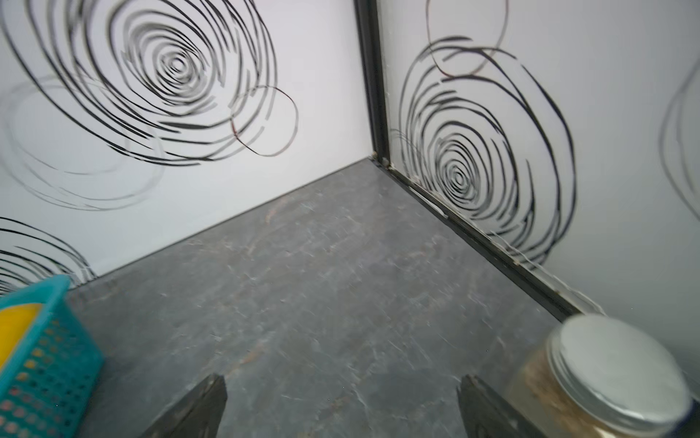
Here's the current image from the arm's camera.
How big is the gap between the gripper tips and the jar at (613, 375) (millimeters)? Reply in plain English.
That's about 119 millimetres.
